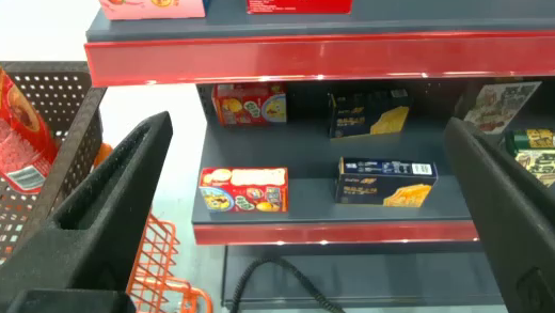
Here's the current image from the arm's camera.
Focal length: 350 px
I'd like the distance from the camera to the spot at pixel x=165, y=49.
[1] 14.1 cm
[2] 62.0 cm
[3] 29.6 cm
[3] 29.6 cm
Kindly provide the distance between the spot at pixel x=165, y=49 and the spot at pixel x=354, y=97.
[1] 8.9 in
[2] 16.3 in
[2] 16.3 in
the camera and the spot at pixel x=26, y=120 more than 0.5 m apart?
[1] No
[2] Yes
[1] No
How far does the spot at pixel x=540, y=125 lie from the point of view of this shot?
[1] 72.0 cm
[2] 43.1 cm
[1] 72.0 cm
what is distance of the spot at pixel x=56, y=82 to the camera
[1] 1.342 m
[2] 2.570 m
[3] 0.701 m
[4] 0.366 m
[4] 0.366 m
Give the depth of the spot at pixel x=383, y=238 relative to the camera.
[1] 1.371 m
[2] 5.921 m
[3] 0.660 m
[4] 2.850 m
[3] 0.660 m
